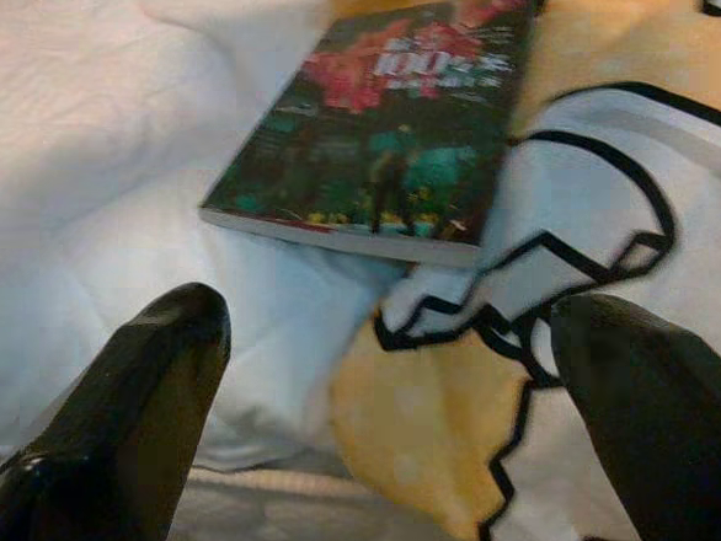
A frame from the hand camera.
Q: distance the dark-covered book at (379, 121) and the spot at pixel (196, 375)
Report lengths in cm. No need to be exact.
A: ~21 centimeters
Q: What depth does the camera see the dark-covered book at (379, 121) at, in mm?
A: It's roughly 270 millimeters from the lens.
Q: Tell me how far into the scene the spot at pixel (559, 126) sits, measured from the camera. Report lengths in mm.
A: Its depth is about 224 millimeters.
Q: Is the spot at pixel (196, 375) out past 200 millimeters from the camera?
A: no
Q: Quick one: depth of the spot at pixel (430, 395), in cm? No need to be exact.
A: Around 20 centimeters.
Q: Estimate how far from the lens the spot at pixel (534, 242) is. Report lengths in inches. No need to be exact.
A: 8 inches.
